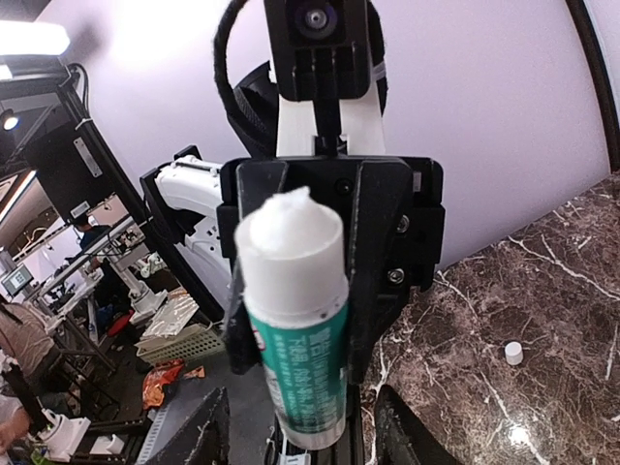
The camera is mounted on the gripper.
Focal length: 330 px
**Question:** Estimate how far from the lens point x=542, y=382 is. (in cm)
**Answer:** 30.6 cm

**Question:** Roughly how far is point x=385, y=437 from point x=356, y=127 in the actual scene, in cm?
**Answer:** 11.9 cm

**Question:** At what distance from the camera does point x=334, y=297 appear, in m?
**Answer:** 0.065 m

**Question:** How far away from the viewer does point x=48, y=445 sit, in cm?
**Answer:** 58.4 cm

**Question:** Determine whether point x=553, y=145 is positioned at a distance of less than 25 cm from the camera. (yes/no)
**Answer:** no

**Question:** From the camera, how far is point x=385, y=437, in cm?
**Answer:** 7.6 cm

